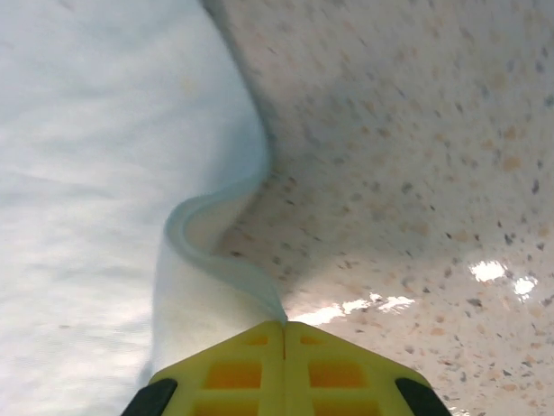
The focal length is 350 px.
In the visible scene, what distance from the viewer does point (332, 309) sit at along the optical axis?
12.0cm

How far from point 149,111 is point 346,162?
0.07 meters

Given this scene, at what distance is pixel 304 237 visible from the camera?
0.383 feet

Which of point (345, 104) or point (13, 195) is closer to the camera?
point (345, 104)

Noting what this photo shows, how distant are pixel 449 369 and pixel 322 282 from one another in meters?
0.05

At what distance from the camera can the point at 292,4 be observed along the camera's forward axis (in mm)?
102

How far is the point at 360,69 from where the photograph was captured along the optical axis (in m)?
0.10

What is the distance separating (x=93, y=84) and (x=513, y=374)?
0.17 metres

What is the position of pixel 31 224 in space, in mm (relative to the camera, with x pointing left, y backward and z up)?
(94, -134, -6)

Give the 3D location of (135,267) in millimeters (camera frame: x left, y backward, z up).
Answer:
(52, -130, -22)

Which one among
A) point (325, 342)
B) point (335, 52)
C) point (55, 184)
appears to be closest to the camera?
point (325, 342)

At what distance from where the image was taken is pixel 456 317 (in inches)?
4.47

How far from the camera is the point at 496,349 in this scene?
0.11m

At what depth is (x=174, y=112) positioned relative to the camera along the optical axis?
4.53 inches

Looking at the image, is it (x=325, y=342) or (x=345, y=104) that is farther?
(x=345, y=104)

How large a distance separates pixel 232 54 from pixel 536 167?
0.10m

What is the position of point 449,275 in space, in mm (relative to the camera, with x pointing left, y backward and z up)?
(-55, -111, -22)

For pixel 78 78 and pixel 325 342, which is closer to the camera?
pixel 325 342

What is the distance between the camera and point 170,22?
0.358ft

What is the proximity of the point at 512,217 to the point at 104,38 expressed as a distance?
0.14 meters

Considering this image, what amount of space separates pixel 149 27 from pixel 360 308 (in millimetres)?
114

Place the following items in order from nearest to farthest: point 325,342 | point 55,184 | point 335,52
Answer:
point 325,342 → point 335,52 → point 55,184

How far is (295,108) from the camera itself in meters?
0.11
